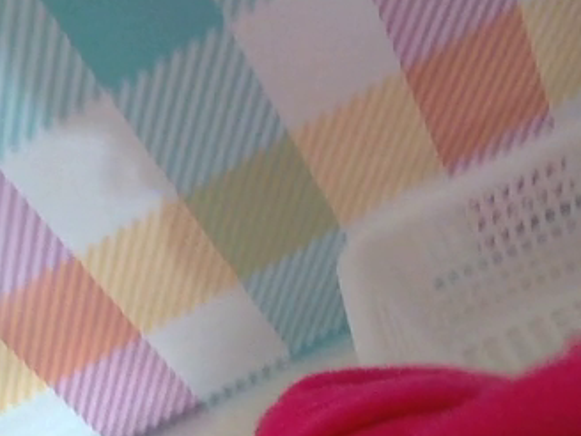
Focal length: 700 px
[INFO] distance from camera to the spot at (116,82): 43.5 cm.
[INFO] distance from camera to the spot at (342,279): 43.2 cm.
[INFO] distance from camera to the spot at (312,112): 47.5 cm.
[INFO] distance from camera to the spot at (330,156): 49.4 cm.
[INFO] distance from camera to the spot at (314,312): 55.9 cm.
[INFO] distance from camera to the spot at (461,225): 46.0 cm.
